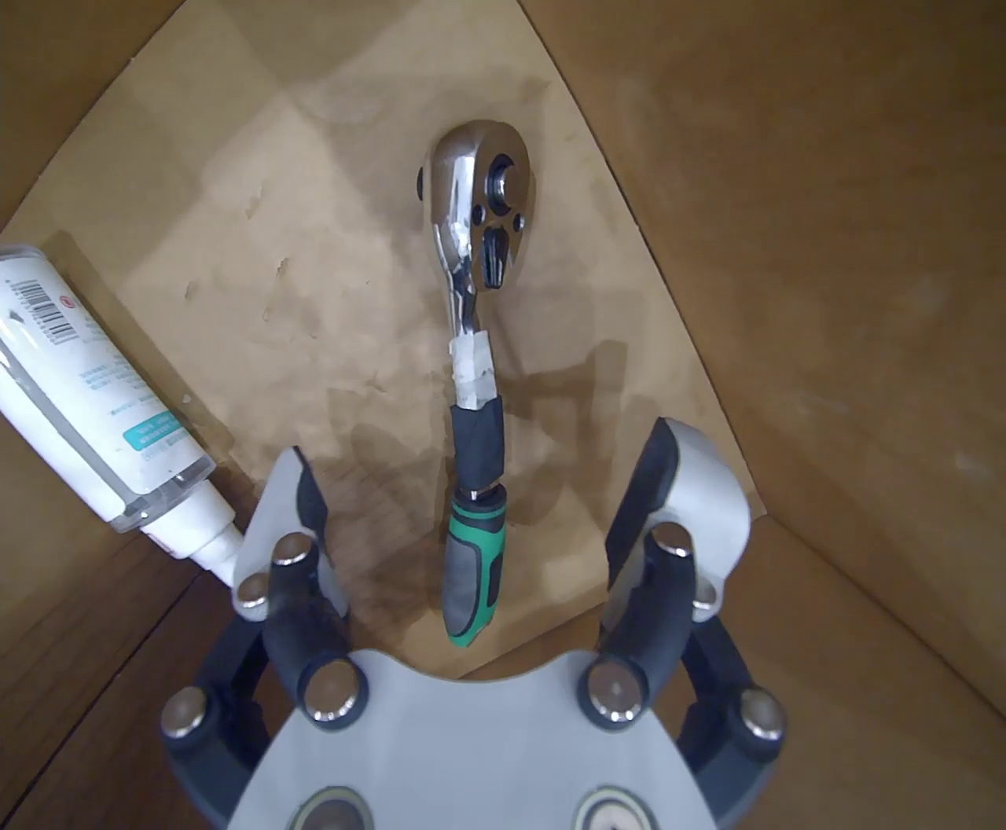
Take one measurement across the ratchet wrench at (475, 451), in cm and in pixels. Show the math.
Actual size ≈ 18.4 cm
Edges: (475, 121), (475, 635)
Size in the image = 635 - 121 = 514 px
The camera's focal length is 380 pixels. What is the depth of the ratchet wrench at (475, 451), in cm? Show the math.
Depth = focal length · actual size / size in the image = 380 · 18.4 / 514 = 13.6 cm
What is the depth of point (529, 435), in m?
0.162
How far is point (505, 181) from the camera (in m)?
0.104
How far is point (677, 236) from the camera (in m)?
0.114
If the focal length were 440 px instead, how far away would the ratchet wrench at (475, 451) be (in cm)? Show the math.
Depth = focal length · actual size / size in the image = 440 · 18.4 / 514 = 15.8 cm
